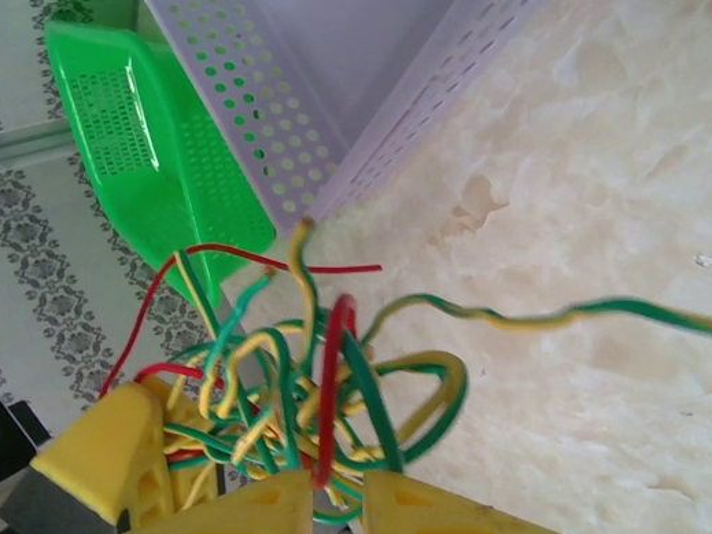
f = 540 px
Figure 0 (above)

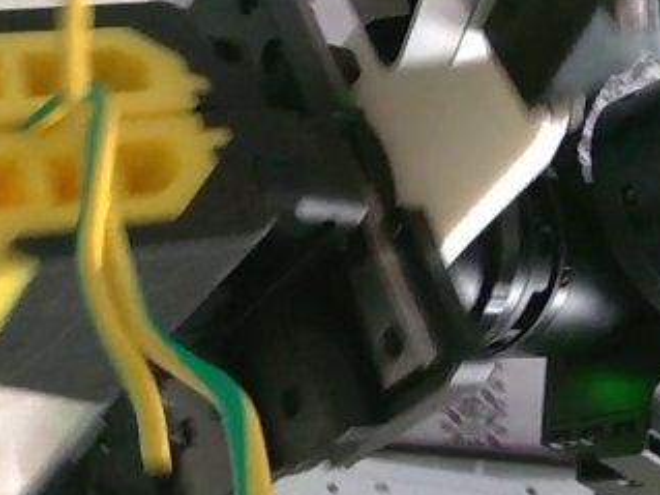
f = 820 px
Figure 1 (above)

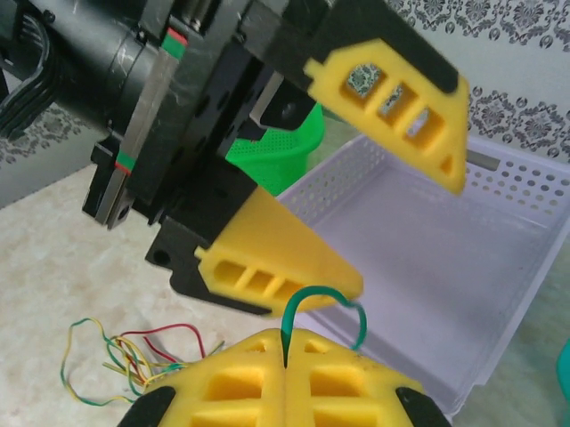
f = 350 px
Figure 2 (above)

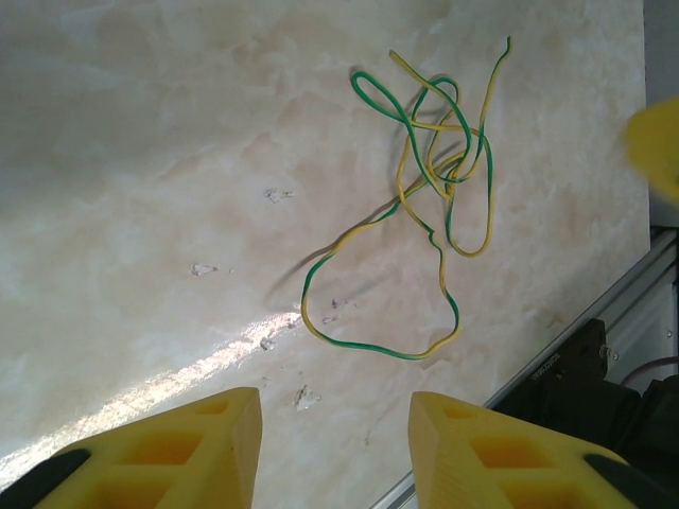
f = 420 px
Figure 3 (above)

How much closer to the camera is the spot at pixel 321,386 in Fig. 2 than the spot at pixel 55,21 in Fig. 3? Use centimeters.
8.1cm
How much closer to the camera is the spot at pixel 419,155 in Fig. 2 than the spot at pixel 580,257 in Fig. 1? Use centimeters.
9.7cm
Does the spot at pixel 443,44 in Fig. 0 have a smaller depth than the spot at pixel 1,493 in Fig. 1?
yes
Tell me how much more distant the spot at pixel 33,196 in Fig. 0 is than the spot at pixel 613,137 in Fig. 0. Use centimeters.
52.9cm
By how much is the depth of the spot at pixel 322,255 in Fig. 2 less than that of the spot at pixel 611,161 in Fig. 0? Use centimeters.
12.2cm
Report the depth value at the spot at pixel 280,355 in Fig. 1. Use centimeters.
15.1cm
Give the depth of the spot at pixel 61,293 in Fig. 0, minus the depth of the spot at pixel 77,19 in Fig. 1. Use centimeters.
61.7cm
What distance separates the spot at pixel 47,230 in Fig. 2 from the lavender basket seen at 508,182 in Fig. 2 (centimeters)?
65.0cm
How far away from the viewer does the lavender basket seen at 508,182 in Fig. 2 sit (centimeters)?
43.7cm
